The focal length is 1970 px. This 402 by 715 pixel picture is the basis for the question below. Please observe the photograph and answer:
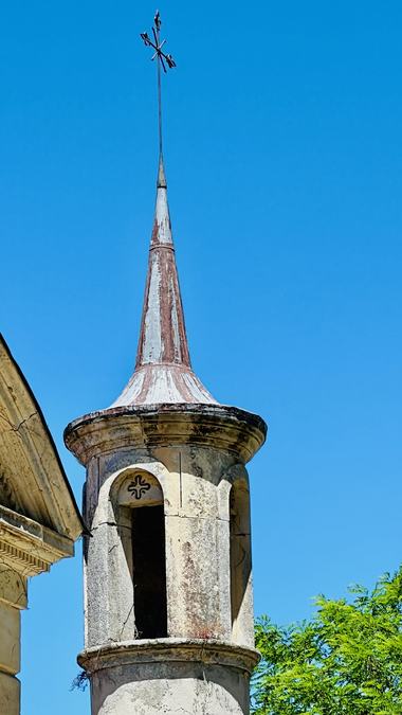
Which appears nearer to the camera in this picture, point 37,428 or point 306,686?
point 37,428

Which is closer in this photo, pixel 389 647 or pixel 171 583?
pixel 171 583

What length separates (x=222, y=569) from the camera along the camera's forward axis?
1769cm

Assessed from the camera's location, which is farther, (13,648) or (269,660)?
(269,660)

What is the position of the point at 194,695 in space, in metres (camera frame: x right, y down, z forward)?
(-0.06, 2.94, 17.14)

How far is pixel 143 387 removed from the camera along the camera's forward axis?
18.3m

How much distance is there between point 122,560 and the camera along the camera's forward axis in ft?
58.6

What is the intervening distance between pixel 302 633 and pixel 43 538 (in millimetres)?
21130

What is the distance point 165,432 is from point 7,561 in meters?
8.14

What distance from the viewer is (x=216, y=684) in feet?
56.8

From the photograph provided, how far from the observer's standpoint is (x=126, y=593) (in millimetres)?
17797

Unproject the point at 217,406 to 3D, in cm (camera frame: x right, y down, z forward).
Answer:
(15, 44, 1778)

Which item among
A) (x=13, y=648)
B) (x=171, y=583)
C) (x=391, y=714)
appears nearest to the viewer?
(x=13, y=648)

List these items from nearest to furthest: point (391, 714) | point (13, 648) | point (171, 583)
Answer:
point (13, 648) → point (171, 583) → point (391, 714)

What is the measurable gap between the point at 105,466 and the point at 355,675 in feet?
38.0

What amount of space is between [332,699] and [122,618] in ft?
37.1

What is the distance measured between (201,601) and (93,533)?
1.25 m

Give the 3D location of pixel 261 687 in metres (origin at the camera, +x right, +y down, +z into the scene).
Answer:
(0.91, 4.93, 29.41)

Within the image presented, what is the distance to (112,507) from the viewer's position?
1800cm

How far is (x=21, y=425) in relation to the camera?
9703 mm

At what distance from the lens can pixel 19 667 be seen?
9648 millimetres

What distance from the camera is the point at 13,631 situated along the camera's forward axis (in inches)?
381

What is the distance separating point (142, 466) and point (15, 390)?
27.1ft
